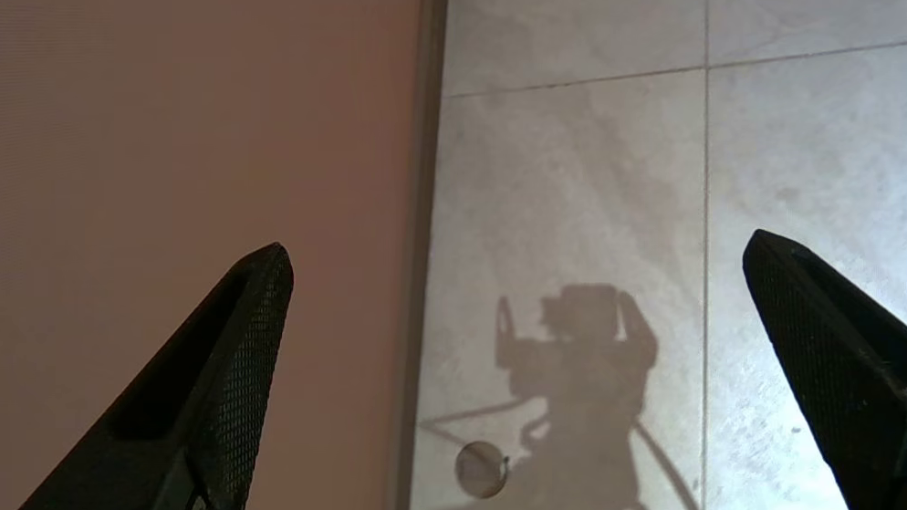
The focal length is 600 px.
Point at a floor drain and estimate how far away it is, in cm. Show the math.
Position in the image: (483, 464)
Opposite edges: (481, 442), (481, 497)
Size in pixels = 497 − 442 = 55 px
Physical size ≈ 6.1 cm
Depth = focal length × physical size ÷ size in pixels = 600 × 6.1 ÷ 55 = 66.5 cm
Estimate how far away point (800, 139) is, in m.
0.576
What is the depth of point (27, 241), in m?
0.312
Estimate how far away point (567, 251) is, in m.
0.654
